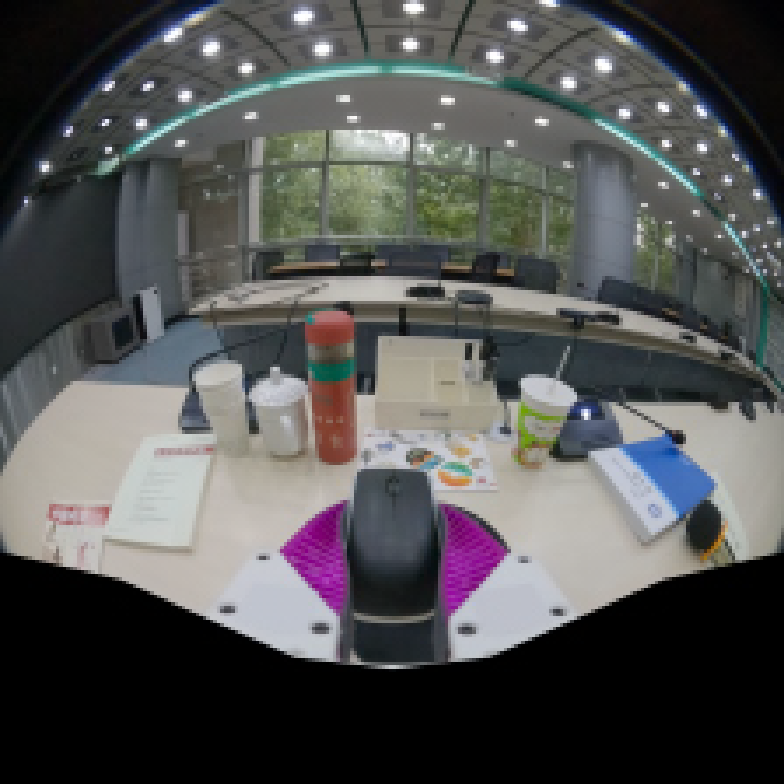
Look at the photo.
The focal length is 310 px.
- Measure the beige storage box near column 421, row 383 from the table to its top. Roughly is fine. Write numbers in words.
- eleven centimetres
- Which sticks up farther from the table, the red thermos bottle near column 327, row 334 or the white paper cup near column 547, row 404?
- the red thermos bottle
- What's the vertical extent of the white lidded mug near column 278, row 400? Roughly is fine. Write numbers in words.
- twelve centimetres
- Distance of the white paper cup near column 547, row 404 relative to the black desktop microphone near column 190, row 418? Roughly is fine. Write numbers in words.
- sixty-two centimetres
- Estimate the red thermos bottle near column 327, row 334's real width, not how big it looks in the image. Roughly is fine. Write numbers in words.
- five centimetres
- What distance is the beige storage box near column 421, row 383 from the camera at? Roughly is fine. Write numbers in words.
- fifty-six centimetres
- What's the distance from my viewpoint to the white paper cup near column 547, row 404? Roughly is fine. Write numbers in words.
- thirty-eight centimetres
